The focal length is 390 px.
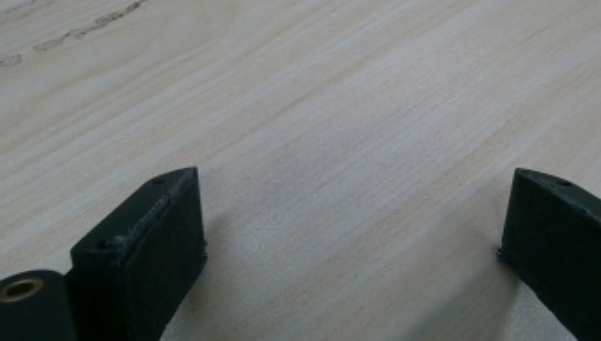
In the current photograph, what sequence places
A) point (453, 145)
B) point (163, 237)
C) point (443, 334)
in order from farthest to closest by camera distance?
point (453, 145), point (443, 334), point (163, 237)

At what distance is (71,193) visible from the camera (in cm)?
11.8

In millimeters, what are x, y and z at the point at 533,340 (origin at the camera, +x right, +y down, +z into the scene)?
(59, 43, 95)

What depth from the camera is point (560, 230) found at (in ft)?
0.244

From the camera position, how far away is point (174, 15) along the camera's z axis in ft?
0.489

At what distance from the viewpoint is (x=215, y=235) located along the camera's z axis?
0.111m

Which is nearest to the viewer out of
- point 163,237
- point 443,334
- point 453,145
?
point 163,237

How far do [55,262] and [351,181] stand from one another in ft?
0.277

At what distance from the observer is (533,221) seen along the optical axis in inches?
3.18

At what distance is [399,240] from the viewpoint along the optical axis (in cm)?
10.8

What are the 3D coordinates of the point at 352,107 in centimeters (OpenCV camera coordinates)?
(1.7, -2.1, 12.8)

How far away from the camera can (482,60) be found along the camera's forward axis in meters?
0.135

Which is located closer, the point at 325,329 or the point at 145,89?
the point at 325,329

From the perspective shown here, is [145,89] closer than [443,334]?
No

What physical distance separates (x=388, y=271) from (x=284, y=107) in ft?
0.200

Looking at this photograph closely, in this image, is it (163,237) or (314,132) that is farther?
(314,132)

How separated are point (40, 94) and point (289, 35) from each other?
0.285 ft

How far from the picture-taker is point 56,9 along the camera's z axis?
0.152 meters

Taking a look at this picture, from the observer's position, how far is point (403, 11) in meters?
0.146

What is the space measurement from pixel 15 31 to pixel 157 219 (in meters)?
0.127

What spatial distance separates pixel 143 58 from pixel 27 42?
0.145ft

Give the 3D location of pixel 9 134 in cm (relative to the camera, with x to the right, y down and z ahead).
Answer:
(-9.2, -1.1, 12.8)

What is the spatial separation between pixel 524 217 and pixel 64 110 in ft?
0.454
